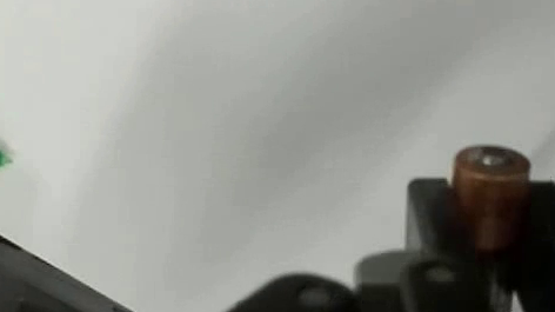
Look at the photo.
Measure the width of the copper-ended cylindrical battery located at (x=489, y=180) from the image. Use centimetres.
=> Close to 1.3 cm.
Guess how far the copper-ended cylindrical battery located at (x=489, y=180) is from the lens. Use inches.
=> The camera is 5.9 in from the copper-ended cylindrical battery located at (x=489, y=180).
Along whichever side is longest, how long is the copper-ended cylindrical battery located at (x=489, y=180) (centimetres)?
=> Roughly 2.0 cm at its longest.
